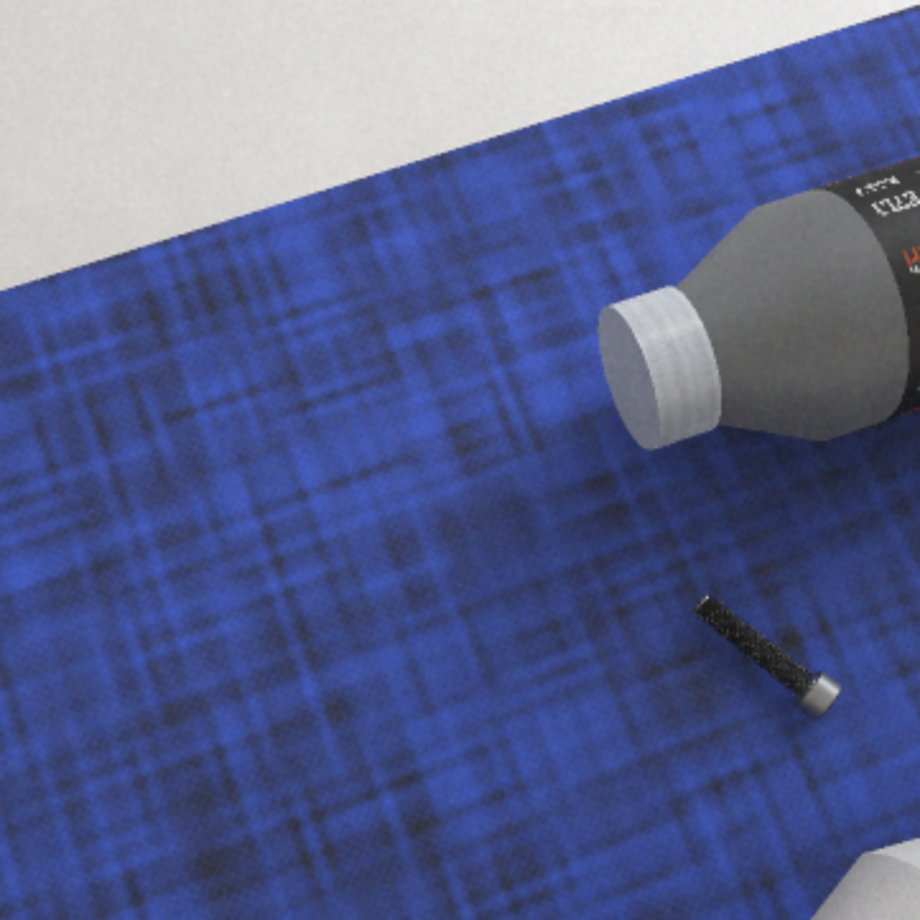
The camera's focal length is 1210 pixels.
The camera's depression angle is 73°.
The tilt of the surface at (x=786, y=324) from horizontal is 31°.
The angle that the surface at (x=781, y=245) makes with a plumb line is 53°.
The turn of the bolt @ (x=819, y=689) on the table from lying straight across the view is 39°.
